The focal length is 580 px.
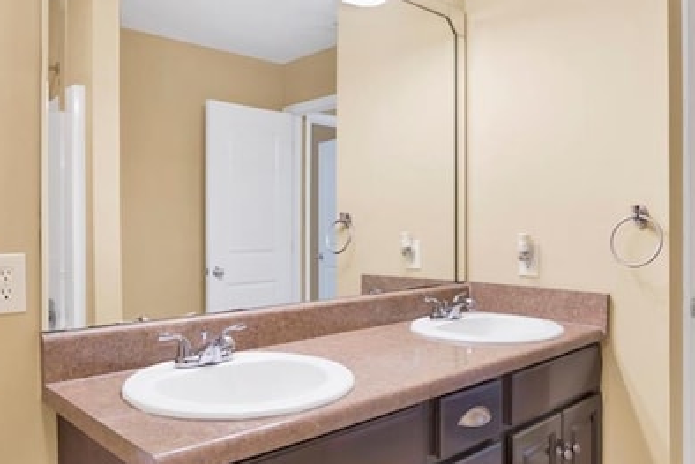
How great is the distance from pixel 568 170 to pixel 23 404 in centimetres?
170

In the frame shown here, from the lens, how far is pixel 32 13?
1203 millimetres

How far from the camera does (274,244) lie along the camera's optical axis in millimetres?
1718

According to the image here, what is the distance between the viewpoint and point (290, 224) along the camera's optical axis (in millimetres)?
1788

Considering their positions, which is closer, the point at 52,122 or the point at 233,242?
the point at 52,122

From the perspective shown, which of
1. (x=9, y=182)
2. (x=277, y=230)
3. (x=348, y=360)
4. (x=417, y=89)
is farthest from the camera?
(x=417, y=89)

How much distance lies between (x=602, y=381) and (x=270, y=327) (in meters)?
1.10

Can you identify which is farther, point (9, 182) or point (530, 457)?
point (530, 457)

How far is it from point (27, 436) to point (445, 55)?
5.99ft

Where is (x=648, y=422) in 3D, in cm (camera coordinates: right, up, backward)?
(91, -58, -177)

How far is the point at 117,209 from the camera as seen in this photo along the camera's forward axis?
139cm

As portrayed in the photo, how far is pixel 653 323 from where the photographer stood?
1754mm

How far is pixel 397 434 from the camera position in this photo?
1194 mm

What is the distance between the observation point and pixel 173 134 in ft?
4.97

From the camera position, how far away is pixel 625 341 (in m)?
1.82

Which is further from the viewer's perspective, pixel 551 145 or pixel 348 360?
pixel 551 145

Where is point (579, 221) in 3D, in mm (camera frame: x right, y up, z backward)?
(766, 35, -1926)

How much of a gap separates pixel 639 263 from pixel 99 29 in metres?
1.64

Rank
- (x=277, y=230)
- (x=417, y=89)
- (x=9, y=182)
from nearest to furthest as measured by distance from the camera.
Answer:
(x=9, y=182) → (x=277, y=230) → (x=417, y=89)

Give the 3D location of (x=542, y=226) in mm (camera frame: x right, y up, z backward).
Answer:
(675, 18, -2020)

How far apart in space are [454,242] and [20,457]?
5.11 feet

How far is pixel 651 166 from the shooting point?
1.76 metres

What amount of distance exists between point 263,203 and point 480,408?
2.74ft
